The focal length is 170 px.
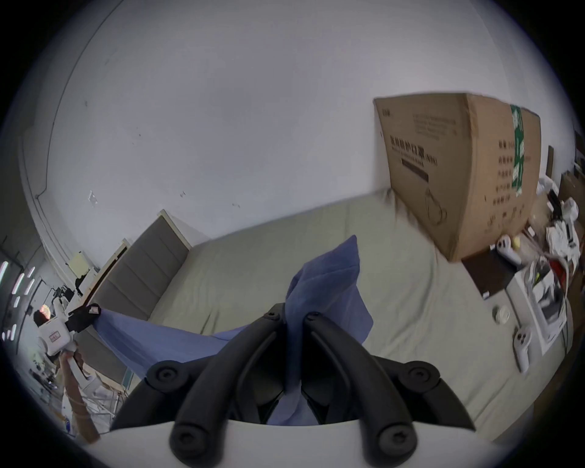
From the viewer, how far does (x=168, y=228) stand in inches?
42.06

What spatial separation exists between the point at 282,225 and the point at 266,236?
11.4cm

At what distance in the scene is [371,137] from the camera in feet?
2.436

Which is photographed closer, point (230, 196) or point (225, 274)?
point (225, 274)

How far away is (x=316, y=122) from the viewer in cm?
72.5

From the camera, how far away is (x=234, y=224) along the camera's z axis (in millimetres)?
1105

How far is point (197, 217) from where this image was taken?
108.9 cm

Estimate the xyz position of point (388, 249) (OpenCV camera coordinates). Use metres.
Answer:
(0.346, 0.054, 0.559)

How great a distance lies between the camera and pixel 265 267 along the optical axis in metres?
0.731

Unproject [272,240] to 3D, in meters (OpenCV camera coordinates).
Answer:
(-0.101, 0.032, 0.873)

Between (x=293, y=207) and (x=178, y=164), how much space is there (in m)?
0.773

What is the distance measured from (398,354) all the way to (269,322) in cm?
41.7

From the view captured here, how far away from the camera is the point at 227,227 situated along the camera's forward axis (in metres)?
1.122

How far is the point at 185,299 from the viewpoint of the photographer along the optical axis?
0.745 metres

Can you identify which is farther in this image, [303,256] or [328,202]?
[328,202]

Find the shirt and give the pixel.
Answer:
(328, 301)

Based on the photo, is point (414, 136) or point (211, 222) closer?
point (414, 136)

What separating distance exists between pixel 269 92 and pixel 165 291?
4.215 feet
